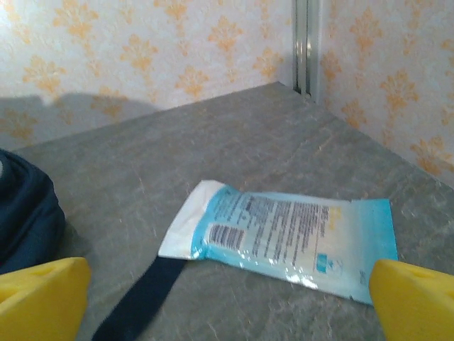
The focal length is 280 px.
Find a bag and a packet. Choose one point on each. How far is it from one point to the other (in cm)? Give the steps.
Bag: pixel (32, 216), depth ≈ 21.8 cm
Packet: pixel (320, 244), depth ≈ 21.1 cm
Difference across the image ≈ 22.8 cm
Depth difference = 21.8 − 21.1 = 0.7 cm
Straight-line distance = √(difference across the image² + depth difference²) = √(22.8² + 0.7²) = 22.8 cm
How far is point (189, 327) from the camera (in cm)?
17.9
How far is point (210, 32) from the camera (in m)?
0.45
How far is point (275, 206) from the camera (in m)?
0.25
